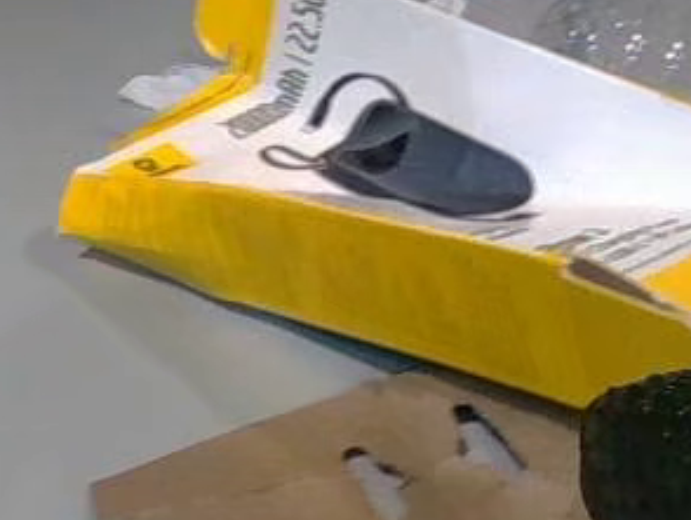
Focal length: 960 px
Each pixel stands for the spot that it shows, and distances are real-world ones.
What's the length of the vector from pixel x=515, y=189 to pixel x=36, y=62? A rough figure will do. About 24cm.
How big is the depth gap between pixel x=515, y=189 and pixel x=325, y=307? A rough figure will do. About 4cm.
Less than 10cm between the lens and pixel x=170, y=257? No.
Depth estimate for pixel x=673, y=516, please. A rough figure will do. About 9cm.
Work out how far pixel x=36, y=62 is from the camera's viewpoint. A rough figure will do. About 39cm.
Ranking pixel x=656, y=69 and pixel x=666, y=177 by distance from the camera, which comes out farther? Pixel x=656, y=69.
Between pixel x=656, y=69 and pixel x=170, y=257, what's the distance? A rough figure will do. About 13cm.
